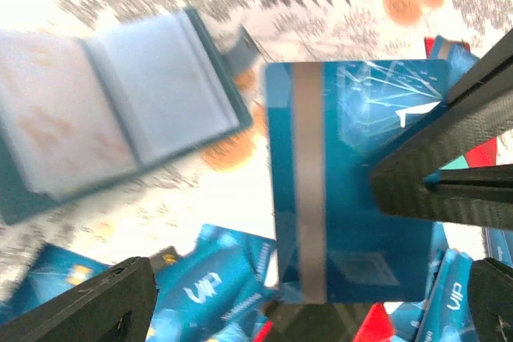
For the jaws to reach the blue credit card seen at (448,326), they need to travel 108 mm to the right, 162 mm down and 111 mm forward.
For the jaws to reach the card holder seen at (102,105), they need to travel 135 mm to the left, 9 mm up and 135 mm forward.
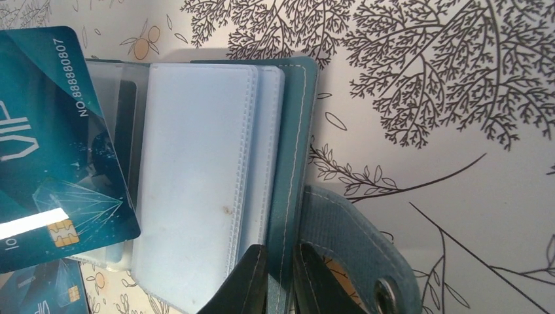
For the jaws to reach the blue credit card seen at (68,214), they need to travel 85 mm to the left, 6 mm up and 15 mm forward.
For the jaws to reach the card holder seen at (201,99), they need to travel 31 mm to the left, 47 mm up and 29 mm forward.
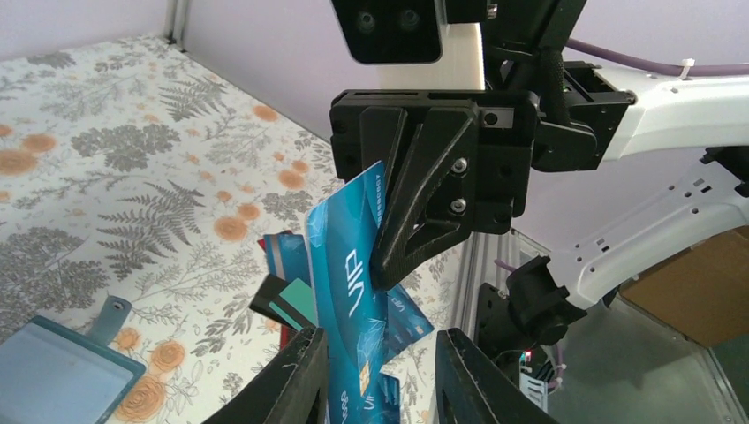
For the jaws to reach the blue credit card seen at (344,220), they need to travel 11 mm to the left, 21 mm up and 29 mm forward.
